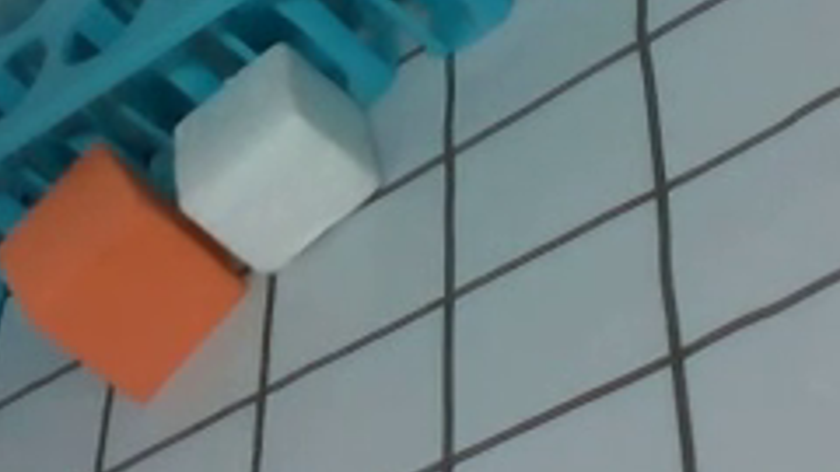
Estimate how far from the lens the orange block at column 113, row 274 is. The depth is 0.434 m.
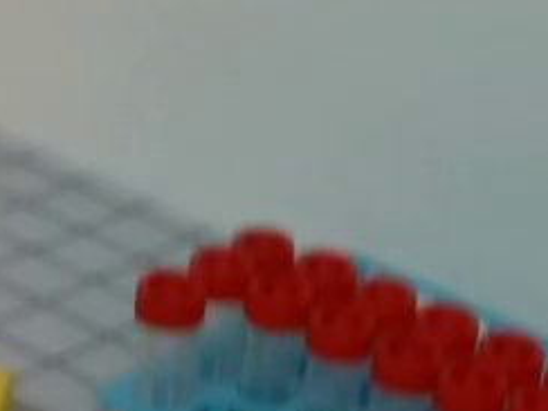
Estimate how far from the lens the cap at column 169, row 297 is. The depth is 0.551 m.
